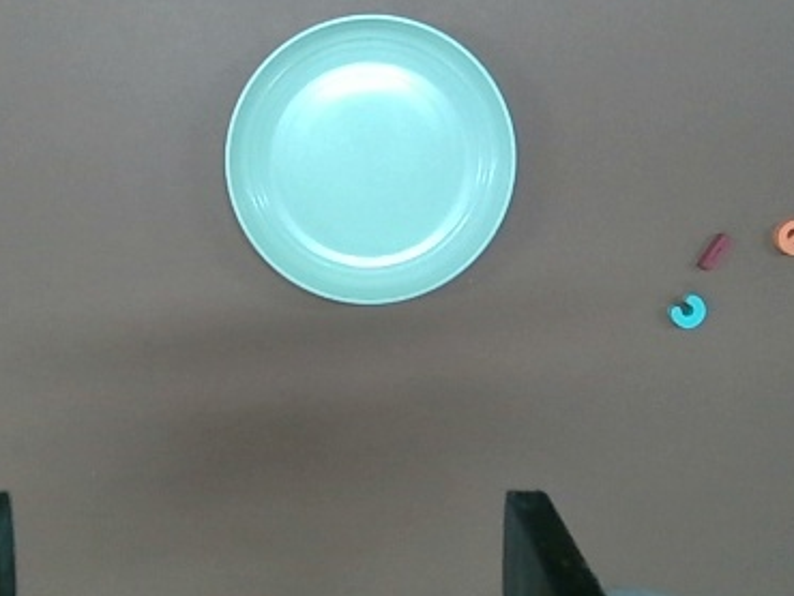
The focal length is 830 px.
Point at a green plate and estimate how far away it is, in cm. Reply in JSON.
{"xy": [372, 142], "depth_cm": 58.4}
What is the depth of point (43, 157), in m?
0.591
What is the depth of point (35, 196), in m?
0.593
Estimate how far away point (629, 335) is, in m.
0.604
